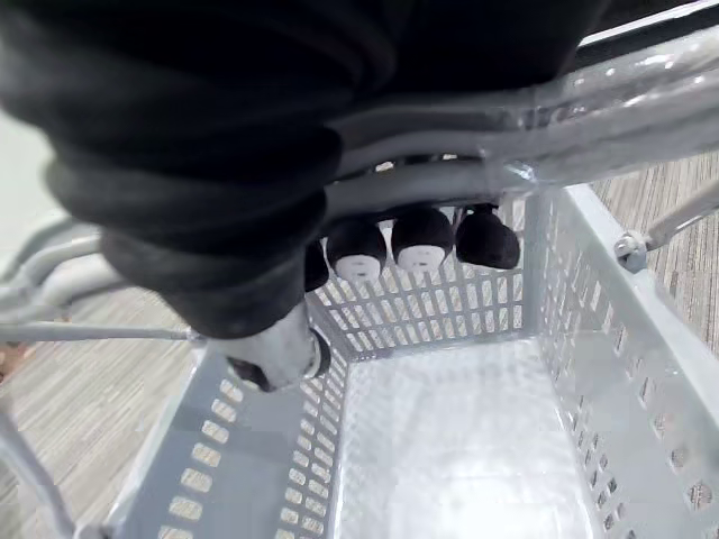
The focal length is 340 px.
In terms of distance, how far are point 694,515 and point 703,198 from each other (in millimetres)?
161

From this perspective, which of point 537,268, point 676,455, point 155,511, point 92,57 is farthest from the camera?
point 537,268

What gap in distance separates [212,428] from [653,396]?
0.710 feet

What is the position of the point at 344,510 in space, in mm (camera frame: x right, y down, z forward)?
(-6, 210, 314)

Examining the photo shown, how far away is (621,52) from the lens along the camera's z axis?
0.077 meters

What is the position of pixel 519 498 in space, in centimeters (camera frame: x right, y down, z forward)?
(13.0, 16.7, 26.2)

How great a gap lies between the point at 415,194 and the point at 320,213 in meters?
0.026

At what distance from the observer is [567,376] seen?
0.860ft

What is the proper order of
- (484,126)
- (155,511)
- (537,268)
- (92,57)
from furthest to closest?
(537,268) > (155,511) > (484,126) > (92,57)

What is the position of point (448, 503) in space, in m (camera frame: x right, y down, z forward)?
(0.081, 0.183, 0.281)

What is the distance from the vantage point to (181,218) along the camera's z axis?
0.047 metres

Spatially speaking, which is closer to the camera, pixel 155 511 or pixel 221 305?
pixel 221 305

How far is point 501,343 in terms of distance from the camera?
336mm

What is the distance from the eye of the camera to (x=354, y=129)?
63 mm

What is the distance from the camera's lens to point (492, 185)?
2.65 inches

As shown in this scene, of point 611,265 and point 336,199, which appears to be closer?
point 336,199

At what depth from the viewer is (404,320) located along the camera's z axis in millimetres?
375

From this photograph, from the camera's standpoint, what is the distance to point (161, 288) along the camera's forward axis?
62 mm

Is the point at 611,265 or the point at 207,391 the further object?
the point at 207,391

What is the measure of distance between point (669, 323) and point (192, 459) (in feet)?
0.747

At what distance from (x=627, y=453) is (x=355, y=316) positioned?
258 millimetres

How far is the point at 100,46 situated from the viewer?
3.5 cm

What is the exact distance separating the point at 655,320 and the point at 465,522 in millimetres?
240
